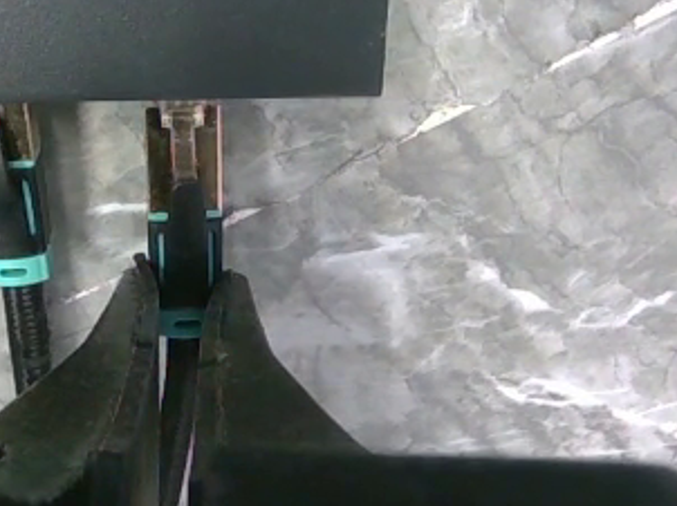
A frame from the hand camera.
40 cm: is the surface at (x=422, y=336) farther than that from the camera?
[A] No
[B] Yes
Answer: A
Report the depth value at the surface at (x=254, y=177).
[A] 3.6 cm
[B] 15.3 cm
[C] 7.4 cm
Answer: B
Is it the case that the surface at (x=155, y=260) is closer to the camera than the surface at (x=626, y=260)?
[A] No
[B] Yes
Answer: B
Please tell me the depth of the surface at (x=550, y=198) as seen from the camera.
[A] 7.9 cm
[B] 16.4 cm
Answer: B
Depth estimate for the surface at (x=615, y=182), please.
[A] 16.5 cm
[B] 9.7 cm
Answer: A
